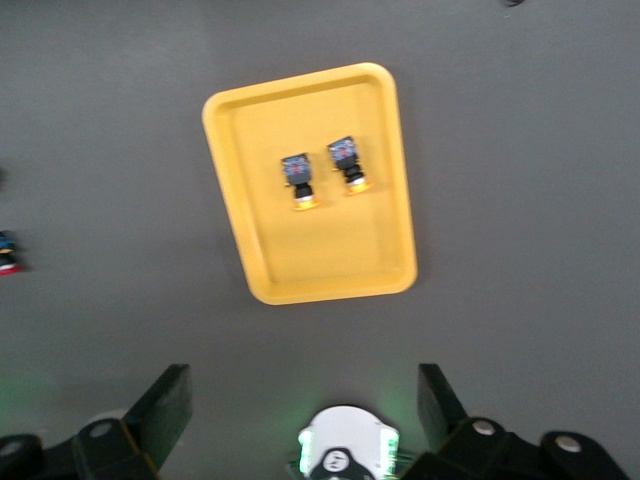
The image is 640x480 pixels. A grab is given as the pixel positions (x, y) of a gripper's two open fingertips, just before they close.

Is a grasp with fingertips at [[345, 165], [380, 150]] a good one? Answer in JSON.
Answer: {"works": false, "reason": "finger_hits_object"}

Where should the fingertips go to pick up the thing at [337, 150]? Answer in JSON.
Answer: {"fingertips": [[333, 172], [368, 157]]}

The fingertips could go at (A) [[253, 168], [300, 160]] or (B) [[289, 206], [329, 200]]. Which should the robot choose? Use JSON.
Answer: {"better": "B", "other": "finger_hits_object"}

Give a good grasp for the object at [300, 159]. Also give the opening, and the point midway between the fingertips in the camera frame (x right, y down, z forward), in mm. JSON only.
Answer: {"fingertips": [[278, 169], [321, 179]], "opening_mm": 65, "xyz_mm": [-33, -99, 570]}

